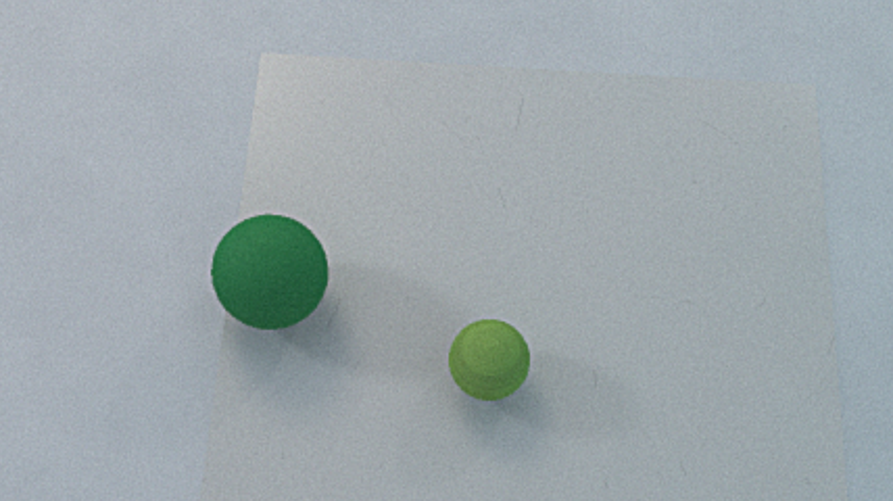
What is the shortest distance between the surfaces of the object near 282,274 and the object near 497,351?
67 millimetres
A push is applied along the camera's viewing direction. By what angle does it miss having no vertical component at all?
64°
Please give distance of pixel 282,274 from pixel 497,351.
107 millimetres
